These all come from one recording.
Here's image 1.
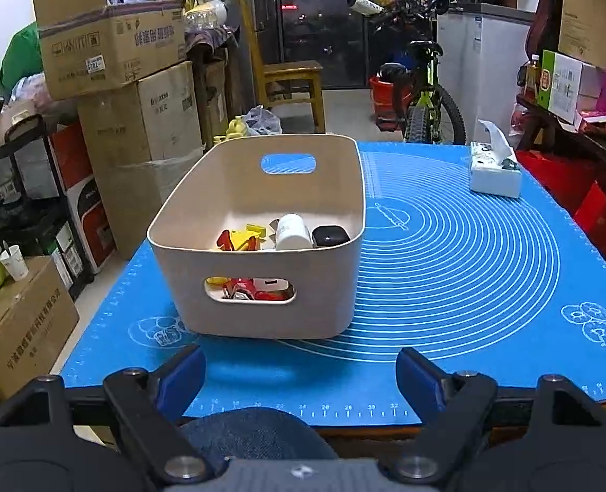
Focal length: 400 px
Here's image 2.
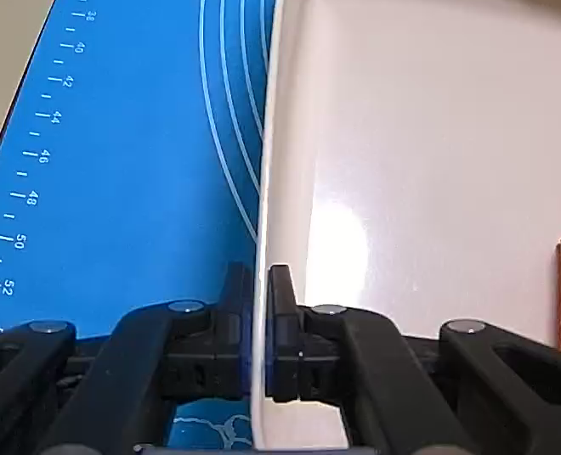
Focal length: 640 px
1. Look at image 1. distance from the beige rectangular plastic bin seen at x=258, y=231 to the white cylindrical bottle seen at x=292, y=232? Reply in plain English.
About 13.4 centimetres, straight-line.
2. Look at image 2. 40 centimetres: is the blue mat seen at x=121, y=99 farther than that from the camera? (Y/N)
N
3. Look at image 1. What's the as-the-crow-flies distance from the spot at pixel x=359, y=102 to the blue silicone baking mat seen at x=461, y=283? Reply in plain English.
I get 280.4 centimetres.
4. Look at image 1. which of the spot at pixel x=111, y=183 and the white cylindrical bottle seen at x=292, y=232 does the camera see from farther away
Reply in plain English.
The spot at pixel x=111, y=183, I'd say.
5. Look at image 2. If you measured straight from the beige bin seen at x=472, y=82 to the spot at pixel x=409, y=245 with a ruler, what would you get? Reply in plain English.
Around 9.3 centimetres.
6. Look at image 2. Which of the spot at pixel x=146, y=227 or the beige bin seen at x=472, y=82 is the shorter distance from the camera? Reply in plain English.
That would be the spot at pixel x=146, y=227.
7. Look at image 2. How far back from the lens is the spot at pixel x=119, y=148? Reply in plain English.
I'd say 26.0 centimetres.
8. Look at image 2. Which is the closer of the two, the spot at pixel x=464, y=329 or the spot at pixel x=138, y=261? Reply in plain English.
The spot at pixel x=464, y=329 is closest.
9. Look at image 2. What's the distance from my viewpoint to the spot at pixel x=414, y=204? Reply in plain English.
It's roughly 26.2 centimetres from the lens.
